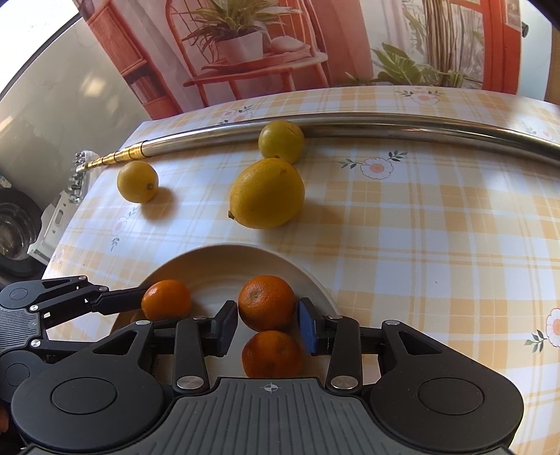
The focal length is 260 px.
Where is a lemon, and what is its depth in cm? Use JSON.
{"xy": [280, 139], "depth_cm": 23.6}
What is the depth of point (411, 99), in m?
0.271
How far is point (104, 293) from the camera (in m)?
0.173
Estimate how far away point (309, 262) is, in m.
0.200
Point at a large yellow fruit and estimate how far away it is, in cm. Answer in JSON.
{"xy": [267, 195], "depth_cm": 19.1}
